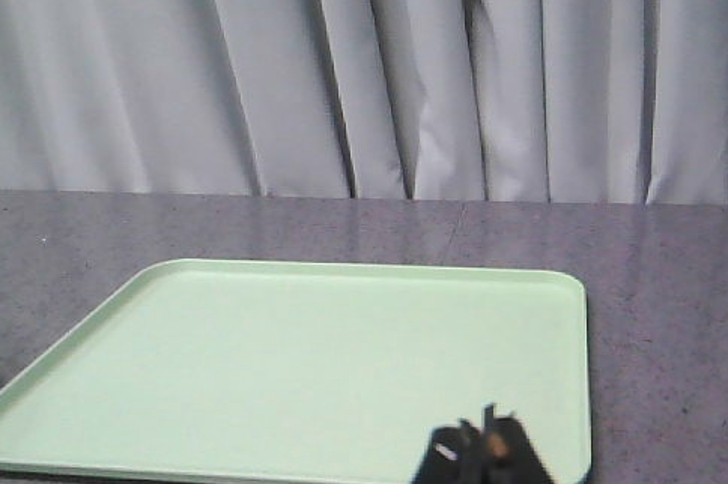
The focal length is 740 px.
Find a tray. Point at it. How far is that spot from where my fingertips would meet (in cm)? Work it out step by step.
Where the fingertips would meet: at (483, 480), depth ≈ 11.7 cm
Tray: at (300, 376), depth ≈ 49.2 cm
Ahead = object depth − fingertip depth = 49.2 − 11.7 = 37.5 cm
Right of the fingertips ≈ -11.2 cm
Down from the fingertips ≈ 3.4 cm
Straight-line distance = √(ahead² + right² + down²) = √(37.5² + (-11.2)² + 3.4²) = 39.3 cm
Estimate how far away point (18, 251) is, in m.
0.710
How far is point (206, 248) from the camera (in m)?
0.706
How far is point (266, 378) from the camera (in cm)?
49.2
